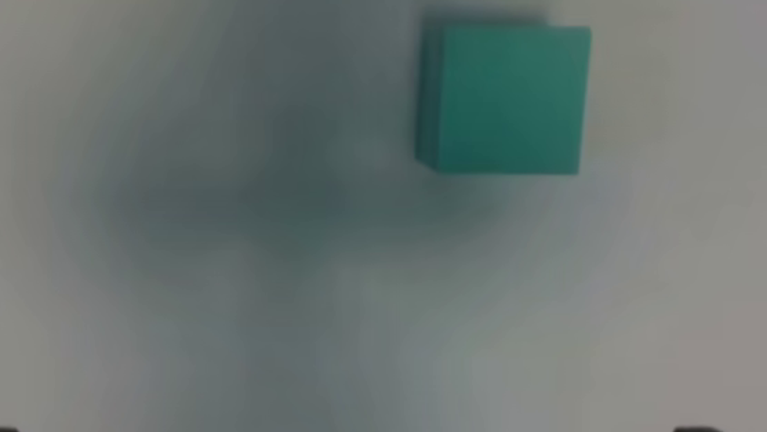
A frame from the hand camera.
**How wide does the teal-green cube at pixel <501, 109> measure? No need to be exact. Spell it out.**
Five centimetres.

**depth from camera for the teal-green cube at pixel <501, 109>
No need to be exact. Spell it out.**
Twenty-three centimetres.

